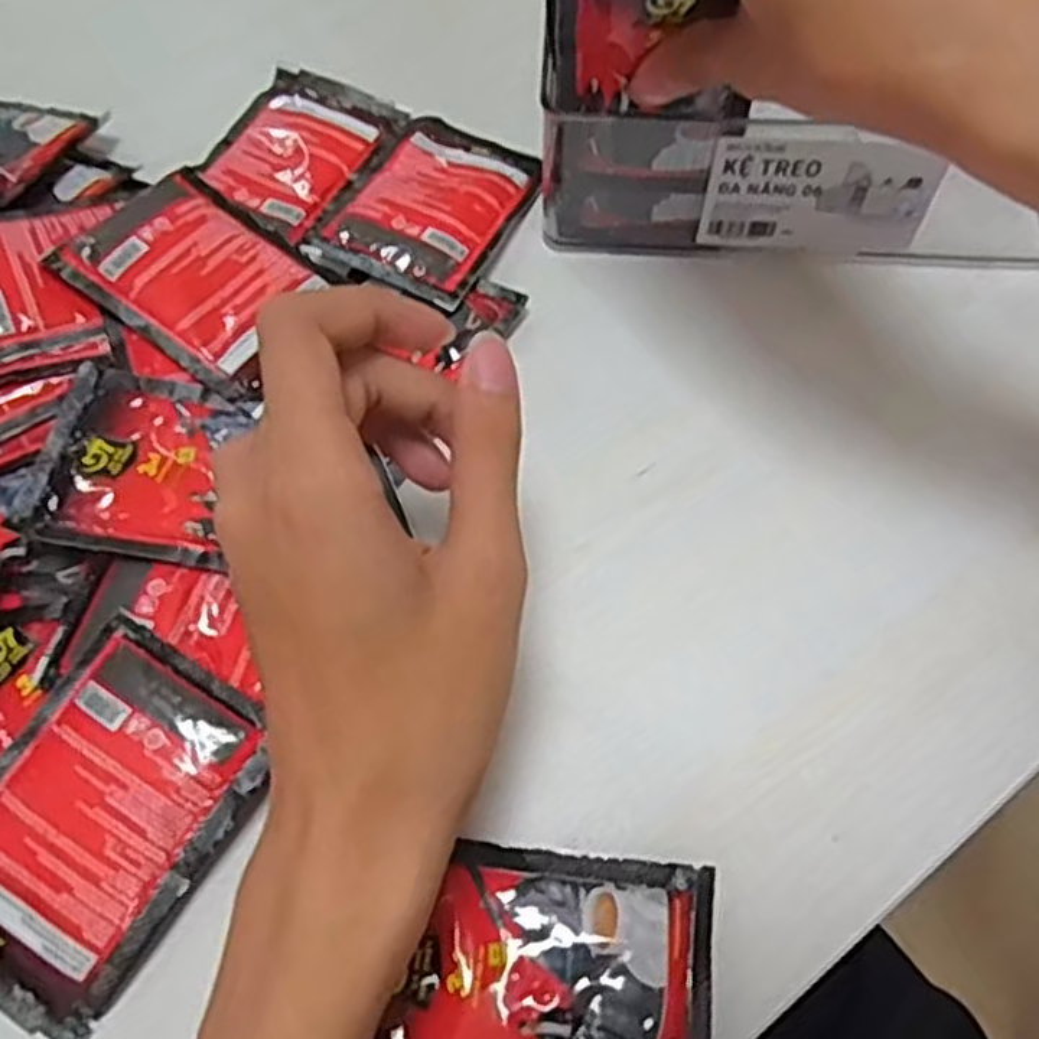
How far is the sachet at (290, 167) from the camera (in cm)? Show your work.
Edge pixels: (352, 86), (245, 215)
Actual size ≈ 7.1 cm
Size in the image = √((352 − 245)² + (215 − 86)²) = 168 px
Focal length ≈ 960 px
Depth = focal length × actual size / size in the image = 960 × 7.1 / 168 = 40.6 cm
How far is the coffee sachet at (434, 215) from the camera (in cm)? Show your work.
Edge pixels: (300, 249), (539, 162)
Actual size ≈ 10.2 cm
Size in the image = √((539 − 300)² + (249 − 162)²) = 254 px
Depth = focal length × actual size / size in the image = 960 × 10.2 / 254 = 38.6 cm
